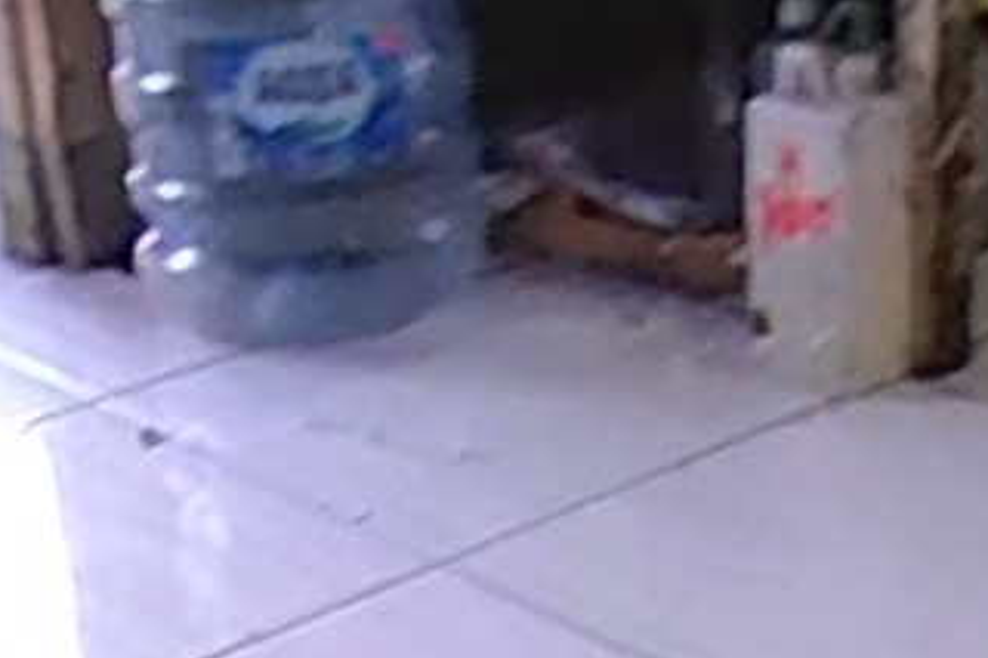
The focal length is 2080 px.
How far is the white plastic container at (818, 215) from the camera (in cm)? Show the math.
Edge pixels: (820, 37), (820, 390)
Real span ~ 23.3 cm
Span in the image = 390 - 37 = 353 px
Distance from the camera = focal length * real span / span in the image = 2080 * 23.3 / 353 = 137.3 cm
